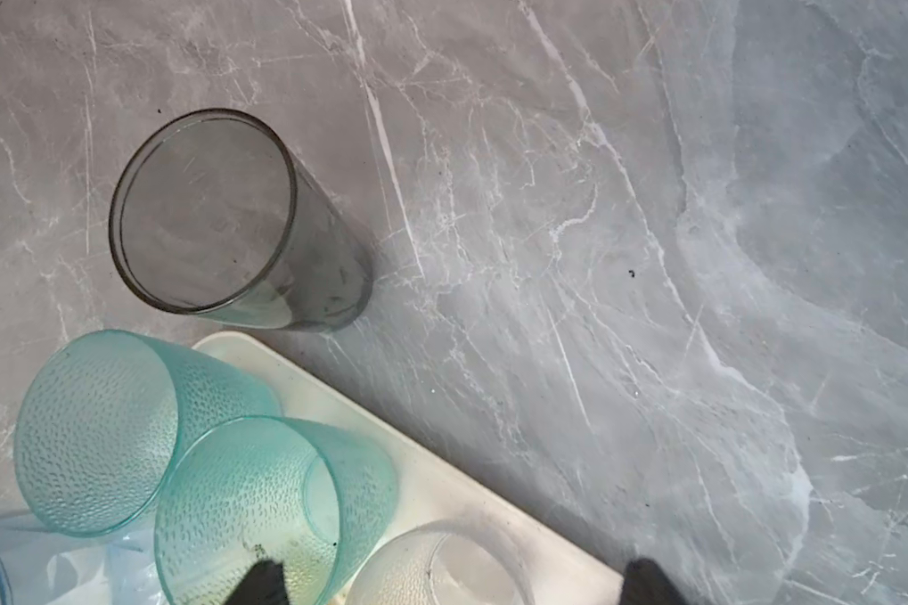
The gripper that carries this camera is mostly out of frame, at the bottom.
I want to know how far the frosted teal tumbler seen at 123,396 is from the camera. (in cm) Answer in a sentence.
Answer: The frosted teal tumbler seen at 123,396 lies at roughly 25.6 cm from the camera.
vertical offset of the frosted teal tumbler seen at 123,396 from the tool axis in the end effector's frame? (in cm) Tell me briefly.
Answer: The gripper should go 8.1 cm down.
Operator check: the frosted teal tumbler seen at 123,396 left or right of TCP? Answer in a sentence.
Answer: With the gripper as reference, the frosted teal tumbler seen at 123,396 sits to the left.
